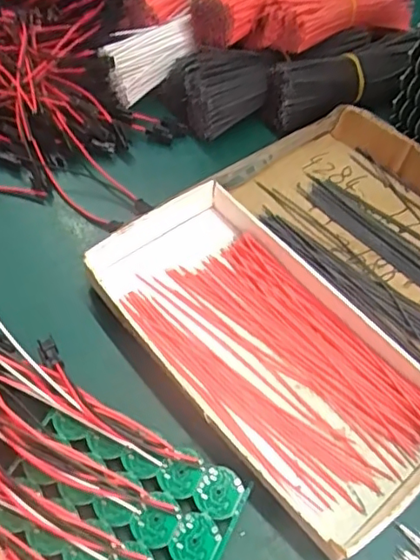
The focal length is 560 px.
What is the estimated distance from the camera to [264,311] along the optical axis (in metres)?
0.30

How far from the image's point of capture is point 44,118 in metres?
0.35

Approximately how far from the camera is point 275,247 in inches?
12.51

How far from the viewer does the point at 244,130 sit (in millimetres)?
387

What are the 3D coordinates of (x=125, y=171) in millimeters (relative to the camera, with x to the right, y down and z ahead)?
(-55, -71, 365)

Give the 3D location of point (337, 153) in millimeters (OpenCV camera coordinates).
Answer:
(83, -83, 364)

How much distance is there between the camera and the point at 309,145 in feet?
1.20

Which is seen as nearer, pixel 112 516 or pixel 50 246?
pixel 112 516

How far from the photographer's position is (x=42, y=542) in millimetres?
230

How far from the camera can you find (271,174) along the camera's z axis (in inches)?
13.83

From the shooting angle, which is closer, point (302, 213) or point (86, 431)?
point (86, 431)

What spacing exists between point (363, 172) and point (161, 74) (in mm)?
150

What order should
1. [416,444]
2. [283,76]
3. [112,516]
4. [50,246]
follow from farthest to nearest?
1. [283,76]
2. [50,246]
3. [416,444]
4. [112,516]

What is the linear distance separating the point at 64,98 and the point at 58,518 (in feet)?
0.83

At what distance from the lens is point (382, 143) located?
0.36 m

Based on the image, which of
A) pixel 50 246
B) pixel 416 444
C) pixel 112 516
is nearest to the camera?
pixel 112 516

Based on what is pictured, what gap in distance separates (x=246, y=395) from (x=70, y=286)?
0.11 metres

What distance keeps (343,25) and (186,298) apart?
23.5 centimetres

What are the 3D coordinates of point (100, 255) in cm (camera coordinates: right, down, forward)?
(-5.8, -1.3, 29.6)

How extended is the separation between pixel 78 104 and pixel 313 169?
156mm

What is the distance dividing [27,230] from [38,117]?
0.08 meters

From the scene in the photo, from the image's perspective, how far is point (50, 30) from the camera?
1.261 ft
